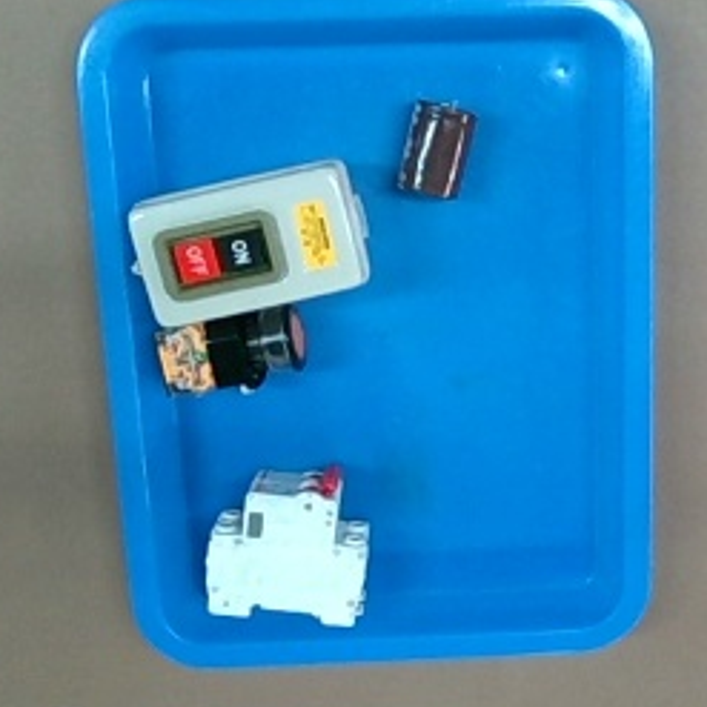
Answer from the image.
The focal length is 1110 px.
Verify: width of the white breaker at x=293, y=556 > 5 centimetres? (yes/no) yes
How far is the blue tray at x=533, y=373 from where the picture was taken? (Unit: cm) around 57.0 centimetres
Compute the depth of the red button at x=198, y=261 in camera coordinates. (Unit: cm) around 49.5 centimetres
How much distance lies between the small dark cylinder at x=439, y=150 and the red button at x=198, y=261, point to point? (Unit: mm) around 122 millimetres
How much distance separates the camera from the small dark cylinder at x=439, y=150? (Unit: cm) around 52.0 centimetres
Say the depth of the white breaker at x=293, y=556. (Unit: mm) around 547 millimetres
